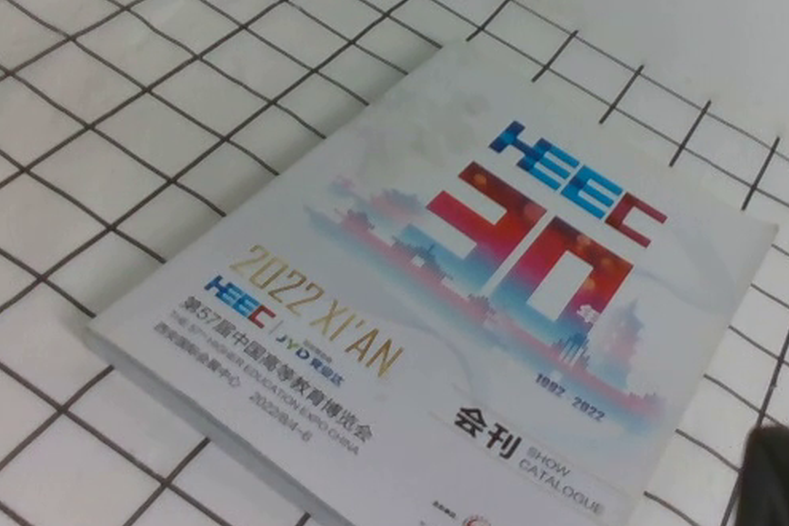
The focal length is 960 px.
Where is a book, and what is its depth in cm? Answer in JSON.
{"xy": [453, 329], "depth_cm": 43.5}
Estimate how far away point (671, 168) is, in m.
0.571
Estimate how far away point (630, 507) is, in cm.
40.1
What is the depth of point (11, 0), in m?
0.506
